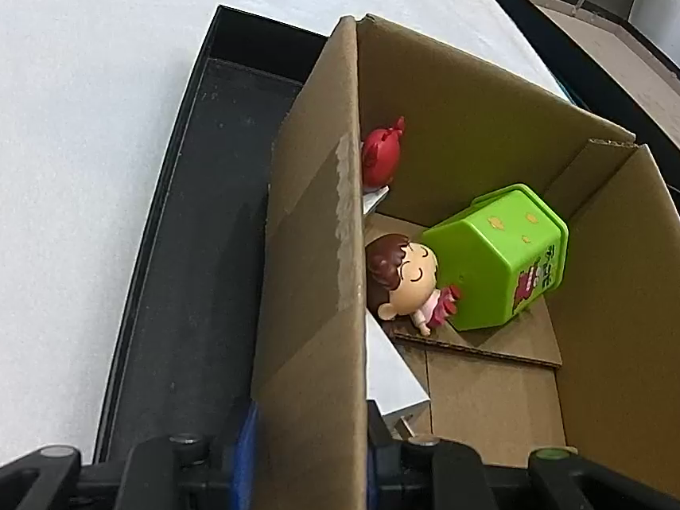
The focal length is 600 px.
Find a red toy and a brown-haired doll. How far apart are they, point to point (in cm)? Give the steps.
Red toy: pixel (378, 157), depth ≈ 23.2 cm
Brown-haired doll: pixel (401, 268), depth ≈ 22.8 cm
Difference across the image ≈ 4.5 cm
Depth difference = 23.2 - 22.8 = 0.4 cm
Distance = √(difference across the image² + depth difference²) = √(4.5² + 0.4²) = 4.5 cm
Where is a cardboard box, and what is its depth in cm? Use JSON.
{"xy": [639, 387], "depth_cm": 21.3}
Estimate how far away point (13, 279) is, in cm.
21.1
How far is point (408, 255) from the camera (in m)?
0.23
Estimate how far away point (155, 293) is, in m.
0.23
